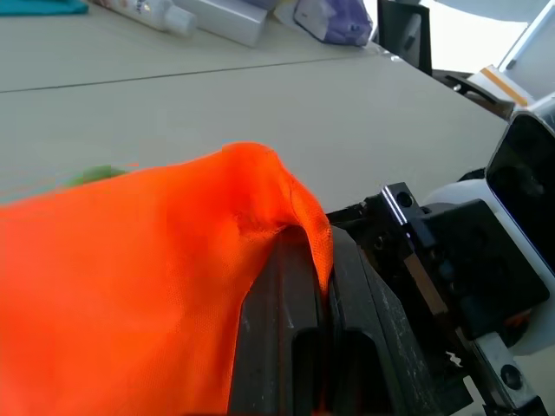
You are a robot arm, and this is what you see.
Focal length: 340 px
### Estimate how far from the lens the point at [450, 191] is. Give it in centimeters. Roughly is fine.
14 cm

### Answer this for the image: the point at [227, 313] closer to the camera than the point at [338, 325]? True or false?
False

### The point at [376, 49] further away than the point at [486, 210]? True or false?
True

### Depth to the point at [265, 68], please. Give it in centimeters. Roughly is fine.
42 cm

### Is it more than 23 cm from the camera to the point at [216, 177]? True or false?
False

